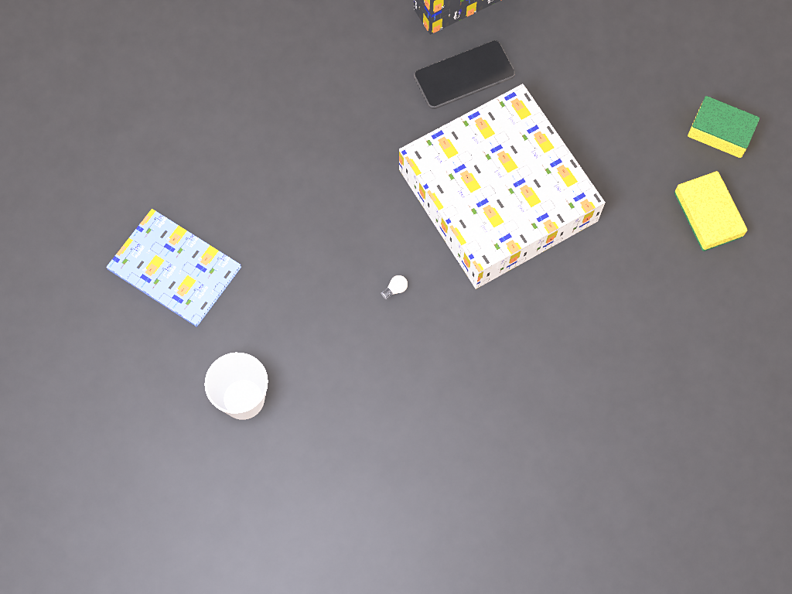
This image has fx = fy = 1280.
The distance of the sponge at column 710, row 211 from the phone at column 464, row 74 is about 46 centimeters.
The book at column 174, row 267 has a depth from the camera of 198 centimeters.
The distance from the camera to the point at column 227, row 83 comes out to 210 centimeters.
